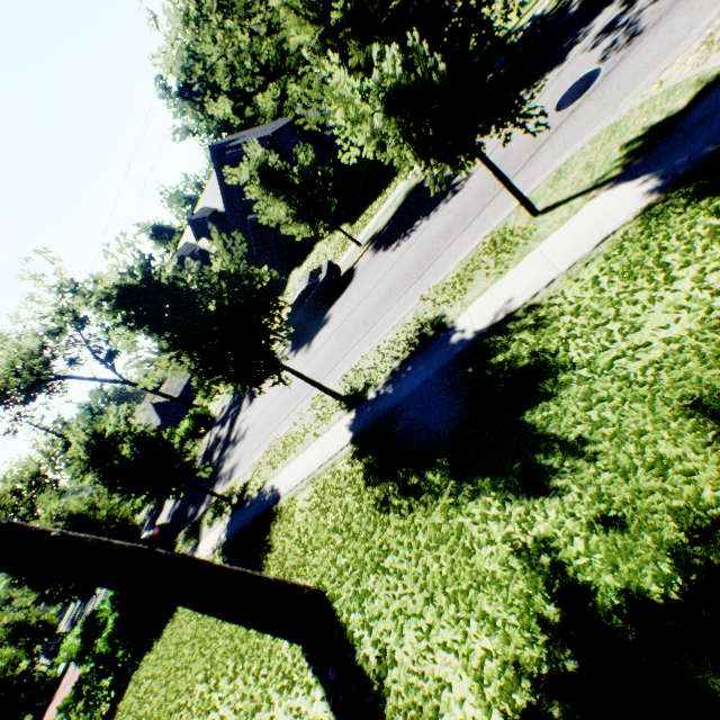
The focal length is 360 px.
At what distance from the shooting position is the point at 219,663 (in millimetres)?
8016

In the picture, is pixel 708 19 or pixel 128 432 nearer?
pixel 708 19

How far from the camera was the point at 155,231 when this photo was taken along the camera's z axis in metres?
65.7

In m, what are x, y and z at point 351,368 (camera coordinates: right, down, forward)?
(-0.27, 0.27, 11.43)

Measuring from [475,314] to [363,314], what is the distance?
659cm

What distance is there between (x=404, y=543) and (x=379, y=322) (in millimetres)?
7686

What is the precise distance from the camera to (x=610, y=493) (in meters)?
3.43

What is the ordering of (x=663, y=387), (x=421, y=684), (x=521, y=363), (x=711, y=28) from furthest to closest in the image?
(x=711, y=28)
(x=521, y=363)
(x=421, y=684)
(x=663, y=387)

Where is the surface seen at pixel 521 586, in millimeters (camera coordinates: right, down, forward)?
(1626, 2283, 3625)

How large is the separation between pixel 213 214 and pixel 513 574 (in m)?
40.0

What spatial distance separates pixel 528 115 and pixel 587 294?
343 centimetres

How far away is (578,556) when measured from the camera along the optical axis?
337 cm

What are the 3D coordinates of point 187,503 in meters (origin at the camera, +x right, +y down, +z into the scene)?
(-11.17, 9.28, 23.28)

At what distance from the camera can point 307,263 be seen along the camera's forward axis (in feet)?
99.1

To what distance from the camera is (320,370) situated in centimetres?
1456

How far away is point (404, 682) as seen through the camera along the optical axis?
405cm

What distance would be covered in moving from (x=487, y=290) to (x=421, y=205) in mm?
8650

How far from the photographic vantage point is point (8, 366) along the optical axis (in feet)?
93.8

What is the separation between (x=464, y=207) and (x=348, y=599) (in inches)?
416

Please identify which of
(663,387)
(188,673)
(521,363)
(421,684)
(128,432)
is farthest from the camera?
(128,432)

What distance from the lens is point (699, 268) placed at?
4.07m

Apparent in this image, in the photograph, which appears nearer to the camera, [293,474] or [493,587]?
[493,587]

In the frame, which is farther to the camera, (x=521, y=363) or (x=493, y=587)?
(x=521, y=363)
